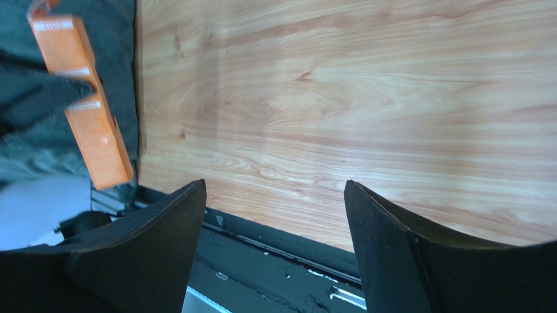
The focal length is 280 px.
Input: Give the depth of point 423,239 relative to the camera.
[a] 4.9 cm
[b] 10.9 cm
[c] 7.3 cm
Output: c
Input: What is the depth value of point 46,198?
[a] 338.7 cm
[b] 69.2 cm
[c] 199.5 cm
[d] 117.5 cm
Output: b
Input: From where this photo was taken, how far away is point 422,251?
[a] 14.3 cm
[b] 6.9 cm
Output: b
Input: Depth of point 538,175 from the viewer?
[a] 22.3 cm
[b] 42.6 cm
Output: a
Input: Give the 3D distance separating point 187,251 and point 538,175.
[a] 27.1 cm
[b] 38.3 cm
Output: a
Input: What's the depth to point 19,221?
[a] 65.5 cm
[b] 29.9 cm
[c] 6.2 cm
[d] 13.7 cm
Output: a
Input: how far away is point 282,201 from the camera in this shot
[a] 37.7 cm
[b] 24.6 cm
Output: a
